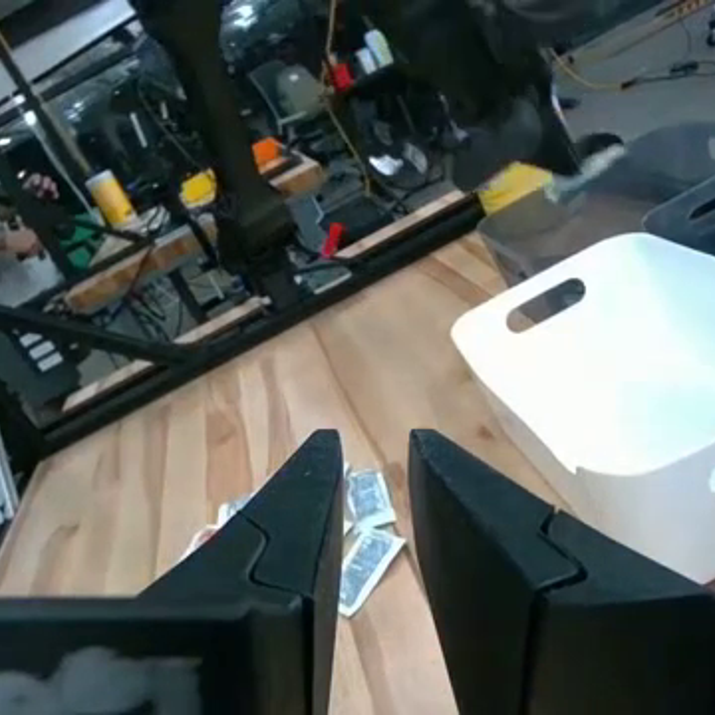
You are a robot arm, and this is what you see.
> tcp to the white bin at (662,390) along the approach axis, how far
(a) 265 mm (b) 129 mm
a
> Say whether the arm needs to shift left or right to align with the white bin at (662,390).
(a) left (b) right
b
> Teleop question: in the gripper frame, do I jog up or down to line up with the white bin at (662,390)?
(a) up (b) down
b
